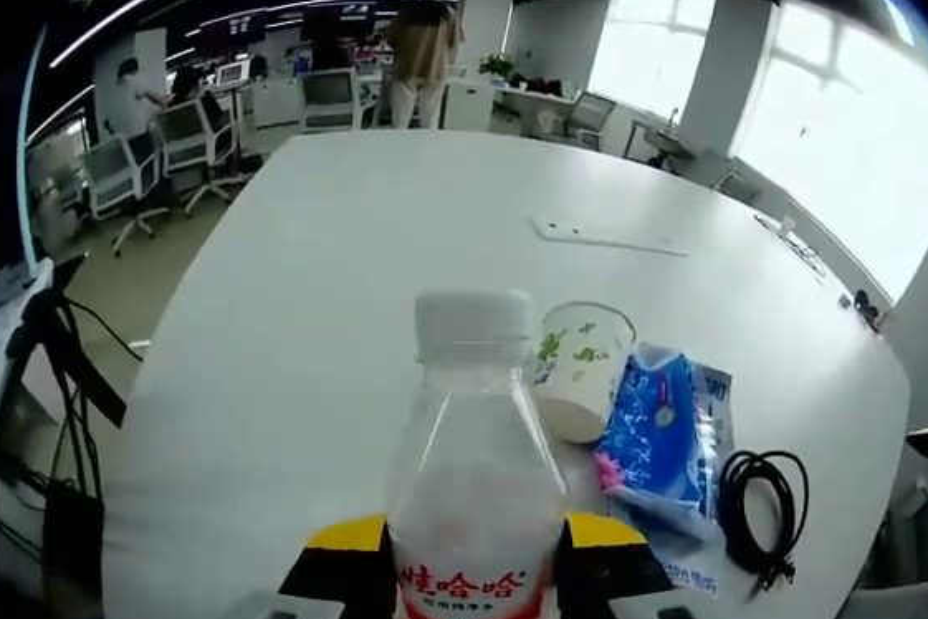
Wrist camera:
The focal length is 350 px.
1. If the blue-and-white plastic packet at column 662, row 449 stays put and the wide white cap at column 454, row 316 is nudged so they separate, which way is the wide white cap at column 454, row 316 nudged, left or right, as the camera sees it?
Left.
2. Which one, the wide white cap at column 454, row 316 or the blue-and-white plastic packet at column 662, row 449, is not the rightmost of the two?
The wide white cap.
